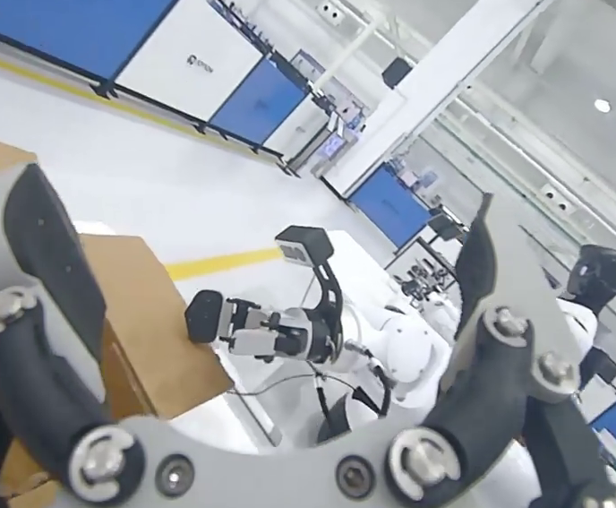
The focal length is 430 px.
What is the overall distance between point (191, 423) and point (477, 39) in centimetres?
725.0

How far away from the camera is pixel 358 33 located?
6.844 metres

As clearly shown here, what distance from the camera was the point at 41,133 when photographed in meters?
2.047

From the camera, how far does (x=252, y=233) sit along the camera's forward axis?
11.391 ft

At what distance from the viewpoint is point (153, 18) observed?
2.773 m

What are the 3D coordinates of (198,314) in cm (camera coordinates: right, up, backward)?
(-12.3, -6.9, -49.3)

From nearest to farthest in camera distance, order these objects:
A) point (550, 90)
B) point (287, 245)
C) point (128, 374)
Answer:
point (128, 374) → point (287, 245) → point (550, 90)

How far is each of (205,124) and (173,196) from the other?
1.936 meters

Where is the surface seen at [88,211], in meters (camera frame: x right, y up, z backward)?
(-1.052, 0.190, -1.957)

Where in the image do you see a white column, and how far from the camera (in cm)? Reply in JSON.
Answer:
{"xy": [488, 15], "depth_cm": 622.0}

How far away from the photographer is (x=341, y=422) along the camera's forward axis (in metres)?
1.914

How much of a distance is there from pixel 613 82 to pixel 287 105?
5.217 m

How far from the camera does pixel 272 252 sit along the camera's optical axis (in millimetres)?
3534

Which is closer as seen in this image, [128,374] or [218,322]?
[128,374]

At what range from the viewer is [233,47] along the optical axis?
11.991 ft

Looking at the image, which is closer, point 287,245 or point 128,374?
point 128,374

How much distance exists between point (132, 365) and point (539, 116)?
840.0 cm

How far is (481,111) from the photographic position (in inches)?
301.47
